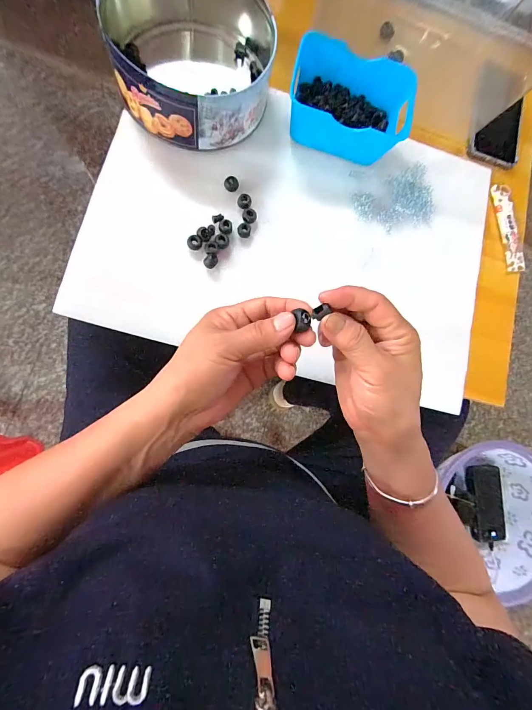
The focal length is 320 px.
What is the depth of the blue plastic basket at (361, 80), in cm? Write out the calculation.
Opposite edges: (291, 82), (412, 122)
Actual size ≈ 16.3 cm
Size in pixels = √((412 - 291)² + (122 - 82)²) = 127 px
Depth = focal length · actual size / size in pixels = 320 · 16.3 / 127 = 41.1 cm
